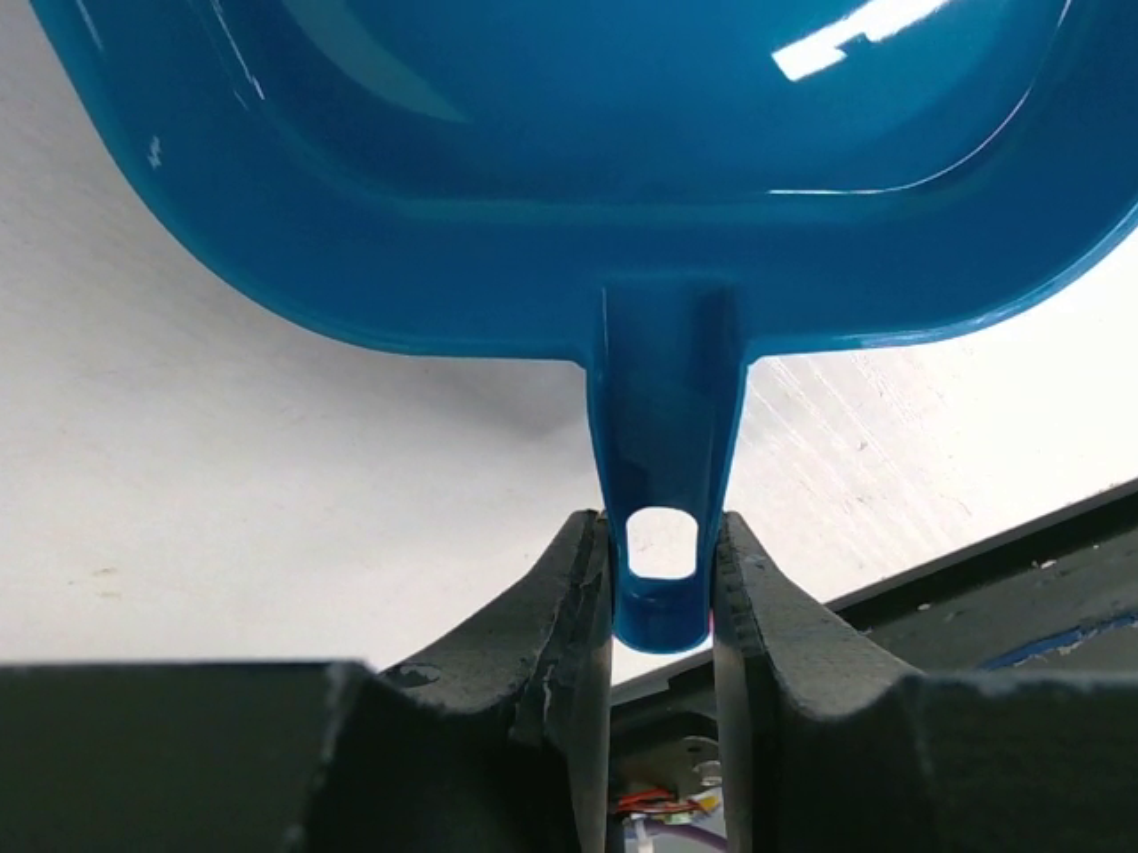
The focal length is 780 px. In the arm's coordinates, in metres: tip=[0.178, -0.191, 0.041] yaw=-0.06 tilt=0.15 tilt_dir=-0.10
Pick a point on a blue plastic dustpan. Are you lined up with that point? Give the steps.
Blue plastic dustpan: at (657, 191)
Where the gripper would land: (667, 530)
Gap right in the image ≈ 0.001 m
Gap up in the image ≈ 0.062 m
Image right, in the arm's axes = (cos(yaw), sin(yaw)) = (cos(-0.06), sin(-0.06)) = (0.998, -0.060)
Image up, in the arm's axes = (-sin(yaw), cos(yaw)) = (0.060, 0.998)
Move = gap right * image right + gap up * image up = 0.001 * (0.998, -0.060) + 0.062 * (0.060, 0.998) = (0.005, 0.062) m
New position = tip + move = (0.178, -0.191) + (0.005, 0.062) = (0.183, -0.129) m
Length of the move = sqrt(0.005^2 + 0.062^2) = 0.062 m
Lined up (within 0.02 m)? 0.062 >= 0.02, so no
